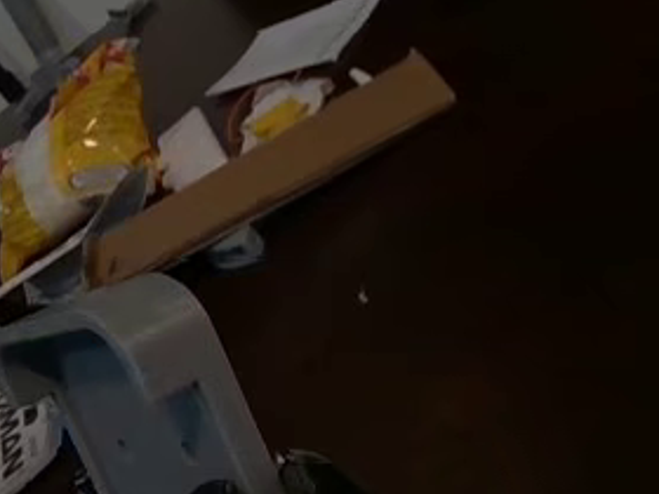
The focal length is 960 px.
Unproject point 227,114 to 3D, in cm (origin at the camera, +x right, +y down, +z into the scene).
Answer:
(-5.0, -6.3, 46.0)

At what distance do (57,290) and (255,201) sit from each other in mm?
121

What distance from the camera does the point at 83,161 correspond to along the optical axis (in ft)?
1.493

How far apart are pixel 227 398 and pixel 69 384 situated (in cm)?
3.3

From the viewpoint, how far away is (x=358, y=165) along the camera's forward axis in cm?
34.3

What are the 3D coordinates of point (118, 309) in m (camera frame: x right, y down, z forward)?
(-0.024, 0.007, 0.106)

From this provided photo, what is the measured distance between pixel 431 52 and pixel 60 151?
0.190m

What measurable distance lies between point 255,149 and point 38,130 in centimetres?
16.2

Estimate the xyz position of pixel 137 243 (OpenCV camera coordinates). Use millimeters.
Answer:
(-74, -2, 360)

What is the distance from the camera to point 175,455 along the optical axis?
0.115 meters

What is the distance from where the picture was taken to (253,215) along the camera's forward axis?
1.139 ft

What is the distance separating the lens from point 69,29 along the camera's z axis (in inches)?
37.22

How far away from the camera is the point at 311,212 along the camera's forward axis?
0.339 m

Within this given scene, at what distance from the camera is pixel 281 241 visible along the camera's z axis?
334mm

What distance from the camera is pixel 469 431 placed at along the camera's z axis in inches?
8.45

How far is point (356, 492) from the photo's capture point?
0.312 feet
